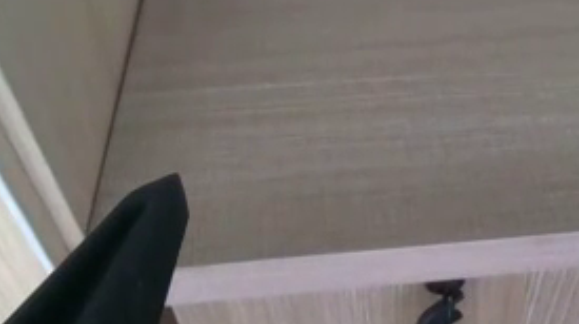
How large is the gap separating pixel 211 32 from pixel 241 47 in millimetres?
26

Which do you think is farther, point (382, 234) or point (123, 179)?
point (123, 179)

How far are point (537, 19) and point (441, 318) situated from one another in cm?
21.9

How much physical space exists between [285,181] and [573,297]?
0.604 feet

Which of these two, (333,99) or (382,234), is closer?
(382,234)

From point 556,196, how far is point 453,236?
6.1cm

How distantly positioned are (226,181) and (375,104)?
0.10 meters

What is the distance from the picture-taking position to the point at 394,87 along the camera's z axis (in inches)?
16.21

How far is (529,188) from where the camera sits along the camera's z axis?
1.125ft

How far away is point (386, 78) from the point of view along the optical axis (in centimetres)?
41.9

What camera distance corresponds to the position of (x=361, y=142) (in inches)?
14.96

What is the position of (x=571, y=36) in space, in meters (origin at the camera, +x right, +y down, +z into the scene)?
(0.181, -0.081, 0.435)

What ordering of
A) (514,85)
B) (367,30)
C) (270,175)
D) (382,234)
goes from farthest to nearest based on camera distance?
(367,30) → (514,85) → (270,175) → (382,234)

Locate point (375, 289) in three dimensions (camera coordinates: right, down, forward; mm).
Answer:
(46, 69, 368)

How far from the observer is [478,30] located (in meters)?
0.45

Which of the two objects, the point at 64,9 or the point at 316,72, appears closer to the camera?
the point at 64,9

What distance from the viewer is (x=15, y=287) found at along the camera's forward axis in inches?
13.34

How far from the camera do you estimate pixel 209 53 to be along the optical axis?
1.479 ft

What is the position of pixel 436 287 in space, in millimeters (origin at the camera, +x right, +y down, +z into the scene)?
(79, 67, 364)

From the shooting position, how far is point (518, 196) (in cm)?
34.0

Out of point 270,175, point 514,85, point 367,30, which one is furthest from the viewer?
point 367,30

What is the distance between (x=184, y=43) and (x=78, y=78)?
109 mm

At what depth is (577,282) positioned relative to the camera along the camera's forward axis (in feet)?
1.25
